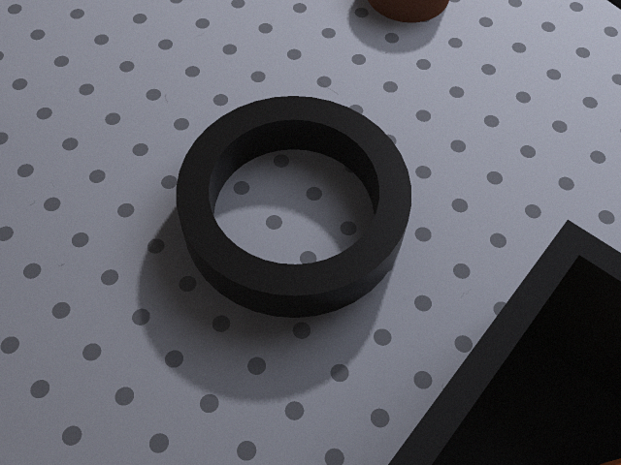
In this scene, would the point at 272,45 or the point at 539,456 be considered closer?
the point at 539,456

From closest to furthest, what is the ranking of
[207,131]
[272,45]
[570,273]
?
[570,273], [207,131], [272,45]

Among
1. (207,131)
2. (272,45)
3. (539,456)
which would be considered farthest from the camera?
(272,45)

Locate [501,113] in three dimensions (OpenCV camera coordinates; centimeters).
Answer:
(9.9, -6.2, 36.8)

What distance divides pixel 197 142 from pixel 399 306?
4.66 inches

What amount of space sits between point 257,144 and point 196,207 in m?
0.052

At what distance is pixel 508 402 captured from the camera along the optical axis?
292mm

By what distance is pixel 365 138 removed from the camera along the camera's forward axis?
0.329m

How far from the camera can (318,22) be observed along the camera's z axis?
396mm

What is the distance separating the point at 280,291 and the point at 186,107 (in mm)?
127

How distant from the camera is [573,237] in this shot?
0.247 m

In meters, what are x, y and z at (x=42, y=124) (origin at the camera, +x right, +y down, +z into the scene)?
(-0.136, -0.055, 0.358)

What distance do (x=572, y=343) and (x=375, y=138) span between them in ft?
0.409

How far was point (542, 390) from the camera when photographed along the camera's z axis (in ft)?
0.966

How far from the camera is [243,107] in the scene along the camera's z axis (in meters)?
0.336

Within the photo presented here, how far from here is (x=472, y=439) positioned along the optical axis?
284mm

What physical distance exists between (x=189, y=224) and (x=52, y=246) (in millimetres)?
70

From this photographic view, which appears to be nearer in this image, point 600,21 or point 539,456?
point 539,456

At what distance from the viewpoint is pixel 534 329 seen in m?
0.299

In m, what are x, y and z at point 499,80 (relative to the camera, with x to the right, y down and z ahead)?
(0.101, -0.081, 0.379)

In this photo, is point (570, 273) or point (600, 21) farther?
point (600, 21)

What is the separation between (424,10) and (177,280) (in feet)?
0.668

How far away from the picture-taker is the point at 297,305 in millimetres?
299
